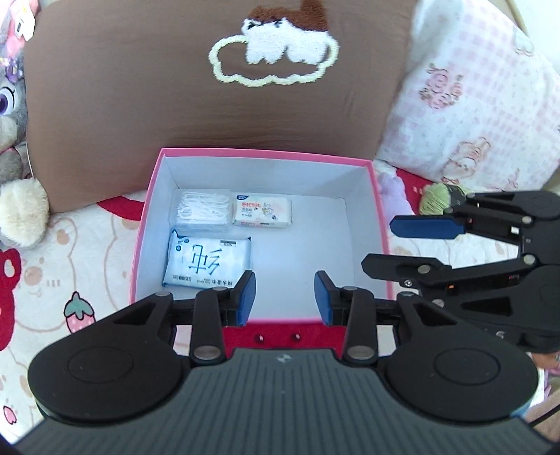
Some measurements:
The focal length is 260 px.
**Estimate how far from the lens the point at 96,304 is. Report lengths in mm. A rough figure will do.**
The depth at the point at 96,304 is 303 millimetres.

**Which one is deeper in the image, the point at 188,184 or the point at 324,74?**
Between the point at 324,74 and the point at 188,184, the object deeper in the scene is the point at 188,184.

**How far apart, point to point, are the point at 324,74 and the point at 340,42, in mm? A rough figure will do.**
Between the point at 324,74 and the point at 340,42, the distance is 47 millimetres.

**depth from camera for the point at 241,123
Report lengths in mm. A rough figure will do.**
The distance between the lens and the point at 241,123 is 322 millimetres.

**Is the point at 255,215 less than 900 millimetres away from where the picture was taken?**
yes

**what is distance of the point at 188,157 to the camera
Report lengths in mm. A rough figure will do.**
The point at 188,157 is at a depth of 324 millimetres.

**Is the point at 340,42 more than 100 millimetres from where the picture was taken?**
yes

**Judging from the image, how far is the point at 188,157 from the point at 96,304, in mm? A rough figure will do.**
Straight-line distance, the point at 188,157 to the point at 96,304: 262 millimetres.

